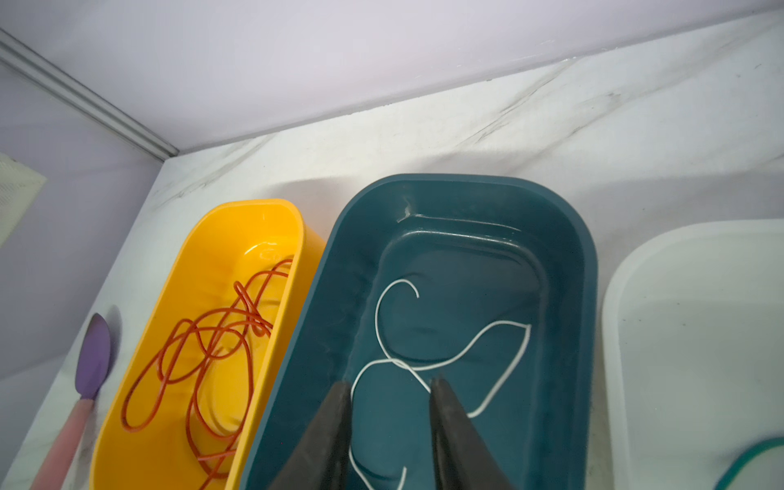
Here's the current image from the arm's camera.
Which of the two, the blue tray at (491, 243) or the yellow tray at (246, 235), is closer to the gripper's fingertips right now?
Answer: blue tray
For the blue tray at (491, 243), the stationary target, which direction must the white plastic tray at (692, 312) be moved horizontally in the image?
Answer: left
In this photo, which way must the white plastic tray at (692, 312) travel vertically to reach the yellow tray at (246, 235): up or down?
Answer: up
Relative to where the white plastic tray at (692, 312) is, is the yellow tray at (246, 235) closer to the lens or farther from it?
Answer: farther
